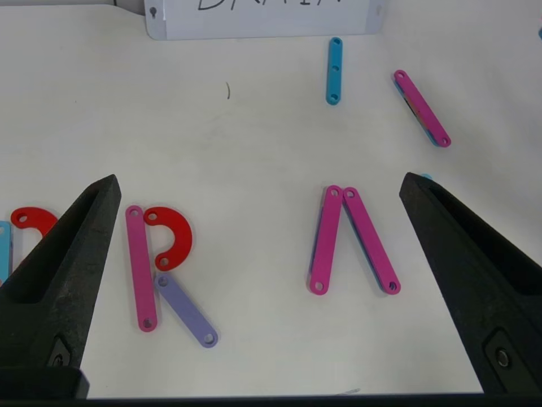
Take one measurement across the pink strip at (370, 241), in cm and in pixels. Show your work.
Physical span ≈ 13.0 cm
Opposite edges: (346, 188), (394, 294)
Apparent span = sqrt((394 - 346)^2 + (294 - 188)^2) = 116 px
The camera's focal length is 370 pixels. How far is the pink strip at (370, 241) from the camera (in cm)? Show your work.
Distance = focal length * physical span / apparent span = 370 * 13.0 / 116 = 41.5 cm
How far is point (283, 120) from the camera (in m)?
0.481
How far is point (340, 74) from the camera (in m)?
0.528
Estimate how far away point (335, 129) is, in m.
0.489
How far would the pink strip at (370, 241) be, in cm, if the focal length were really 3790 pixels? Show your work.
Distance = focal length * physical span / apparent span = 3790 * 13.0 / 116 = 424.7 cm
